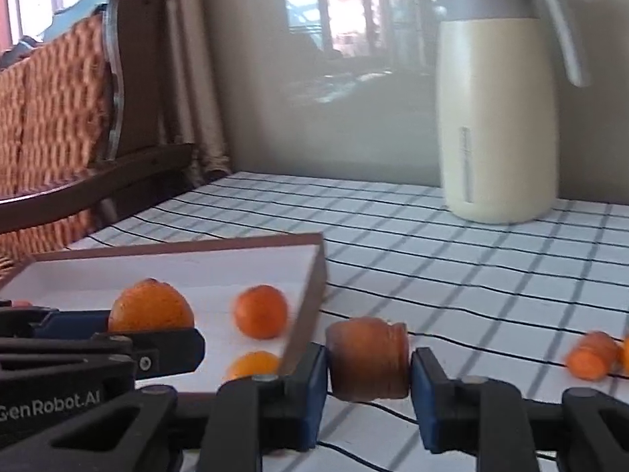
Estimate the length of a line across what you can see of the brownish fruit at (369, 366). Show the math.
Actual size ≈ 2.4 cm
Endpoints: (365, 317), (372, 400)
Size in the image = √((372 - 365)² + (400 - 317)²) = 83 px
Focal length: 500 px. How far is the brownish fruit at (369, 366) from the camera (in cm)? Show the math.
Depth = focal length · actual size / size in the image = 500 · 2.4 / 83 = 14.5 cm
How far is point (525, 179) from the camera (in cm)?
50.6
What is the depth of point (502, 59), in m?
0.467
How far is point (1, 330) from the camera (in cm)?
16.1
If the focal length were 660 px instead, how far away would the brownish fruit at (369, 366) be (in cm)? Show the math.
Depth = focal length · actual size / size in the image = 660 · 2.4 / 83 = 19.1 cm
